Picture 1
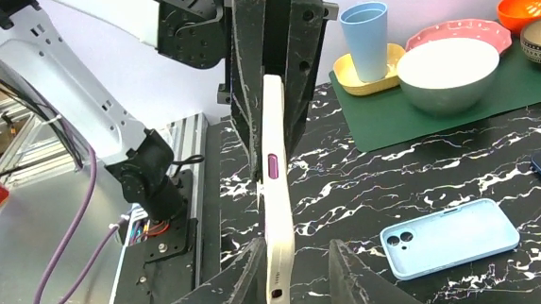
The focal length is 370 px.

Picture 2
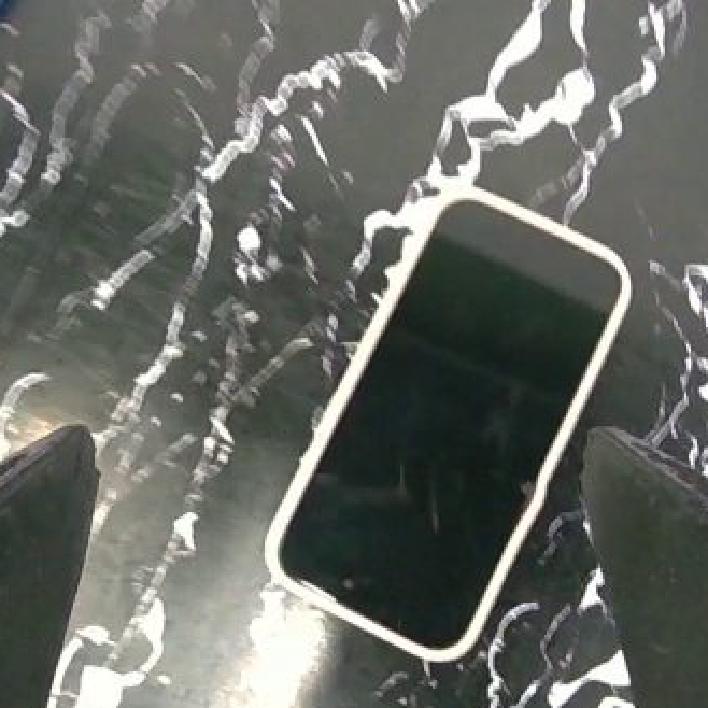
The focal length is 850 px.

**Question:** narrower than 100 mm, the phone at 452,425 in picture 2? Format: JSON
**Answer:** {"value": true}

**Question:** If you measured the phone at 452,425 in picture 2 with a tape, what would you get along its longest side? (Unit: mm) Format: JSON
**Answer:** {"value_mm": 153}

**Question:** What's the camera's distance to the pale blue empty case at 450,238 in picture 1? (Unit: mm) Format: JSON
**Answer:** {"value_mm": 454}

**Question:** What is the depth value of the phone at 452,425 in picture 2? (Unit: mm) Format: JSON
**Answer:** {"value_mm": 286}

